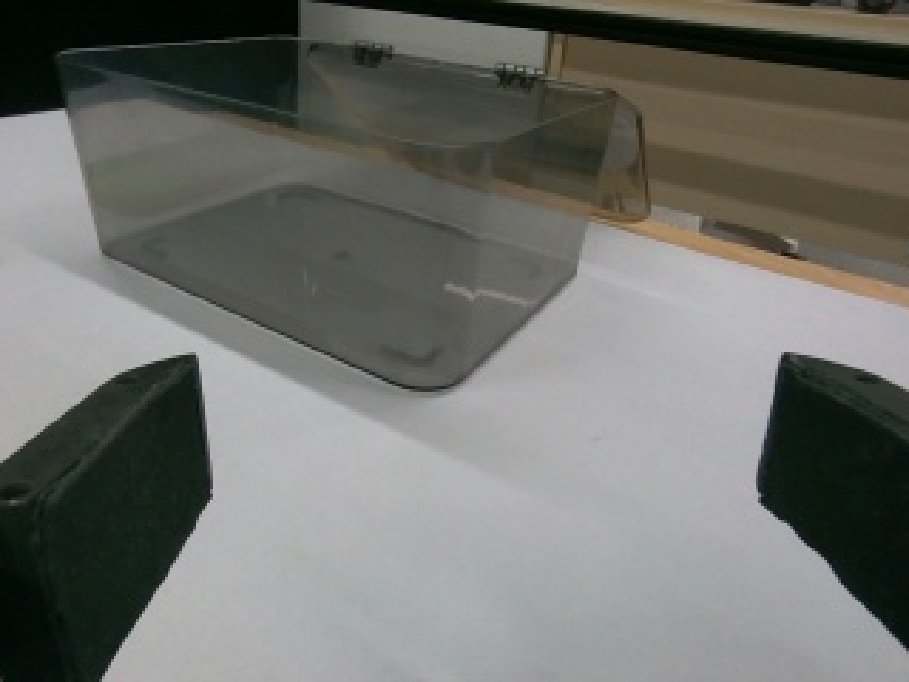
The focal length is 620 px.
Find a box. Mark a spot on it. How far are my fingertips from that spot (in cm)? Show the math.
Where the fingertips would meet: pixel (479, 376), depth ≈ 11.2 cm
Box: pixel (353, 188), depth ≈ 21.5 cm
Forward = object depth - fingertip depth = 21.5 - 11.2 = 10.3 cm
Right of the fingertips ≈ -3.6 cm
Down from the fingertips ≈ -5.9 cm
Total distance = √(forward² + right² + down²) = √(10.3² + (-3.6)² + (-5.9)²) = 12.4 cm
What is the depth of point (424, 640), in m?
0.157
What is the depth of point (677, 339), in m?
0.299
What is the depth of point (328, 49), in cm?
39.5
